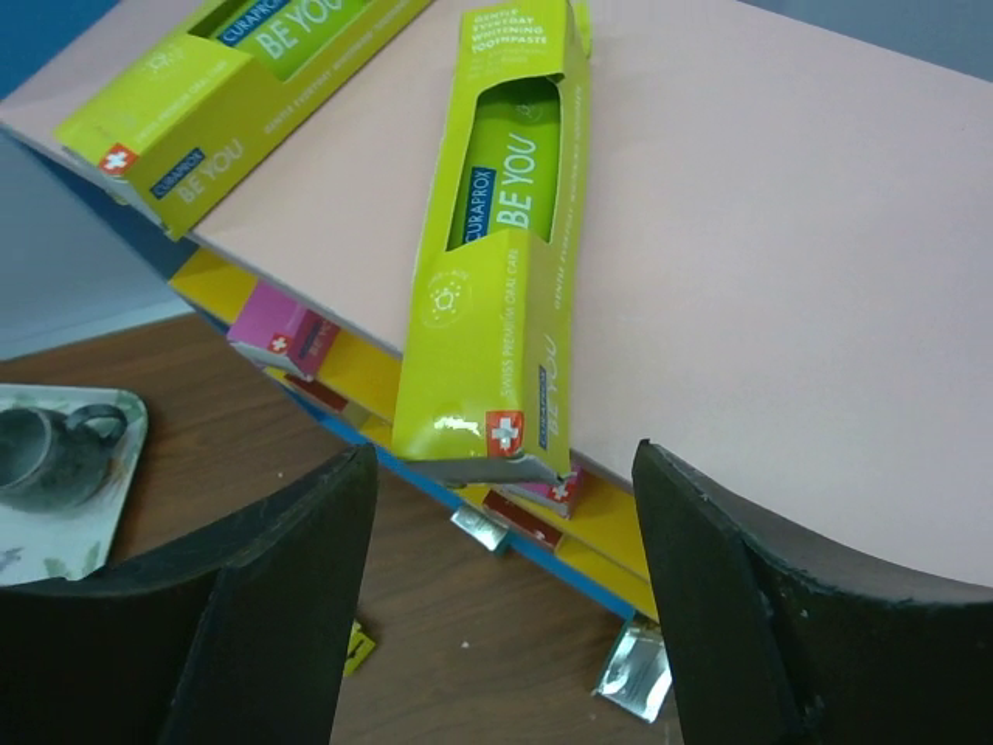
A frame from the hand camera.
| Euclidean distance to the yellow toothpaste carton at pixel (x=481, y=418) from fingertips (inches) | 0.5 |
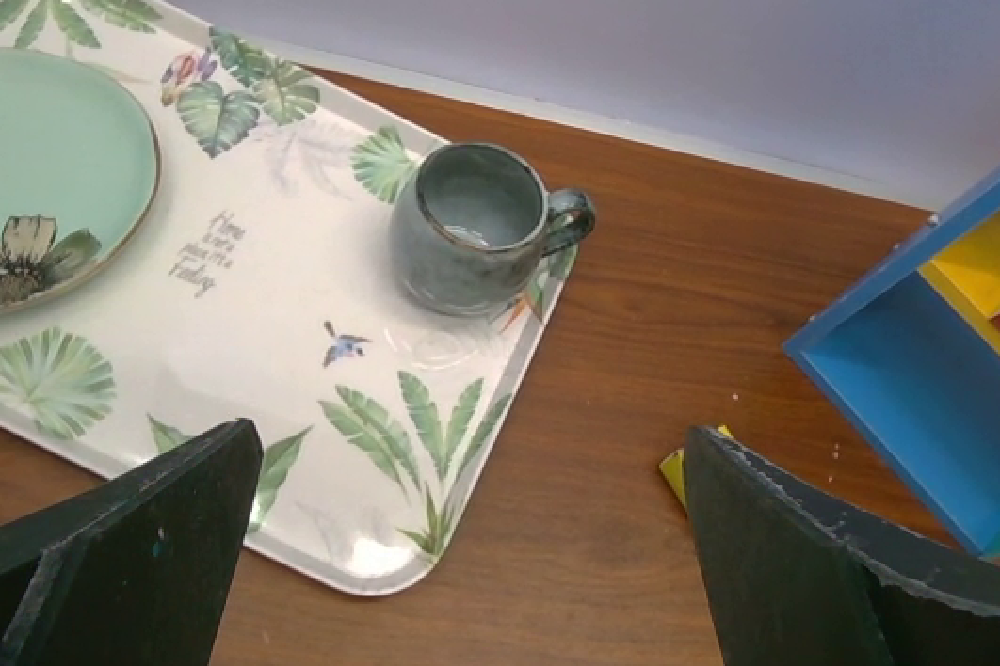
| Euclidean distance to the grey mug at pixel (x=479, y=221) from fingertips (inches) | 13.0 |
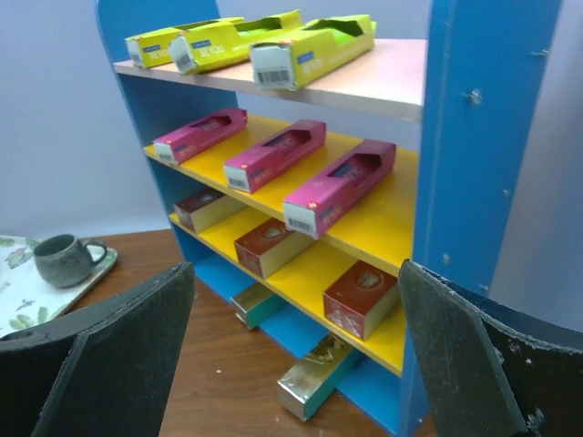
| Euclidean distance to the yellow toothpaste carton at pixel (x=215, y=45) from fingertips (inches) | 11.4 |
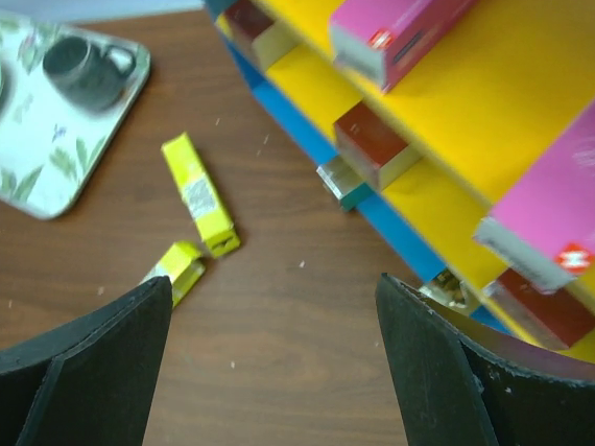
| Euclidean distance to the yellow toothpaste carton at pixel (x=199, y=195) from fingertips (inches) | 15.1 |
